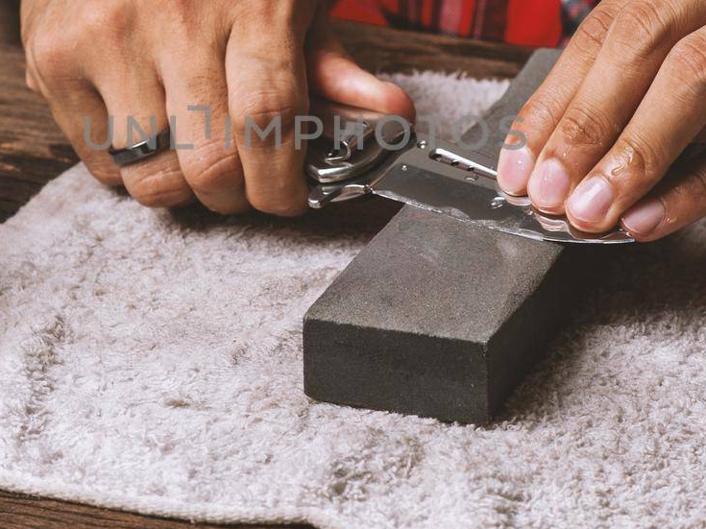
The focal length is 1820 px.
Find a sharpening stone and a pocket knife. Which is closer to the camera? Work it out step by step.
Sharpening stone: pixel (437, 305), depth: about 53.4 cm
Pocket knife: pixel (424, 178), depth: about 59.7 cm
Depths: 53.4 < 59.7
Answer: sharpening stone
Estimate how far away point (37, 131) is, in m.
0.710
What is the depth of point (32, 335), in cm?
56.2
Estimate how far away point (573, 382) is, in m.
0.541
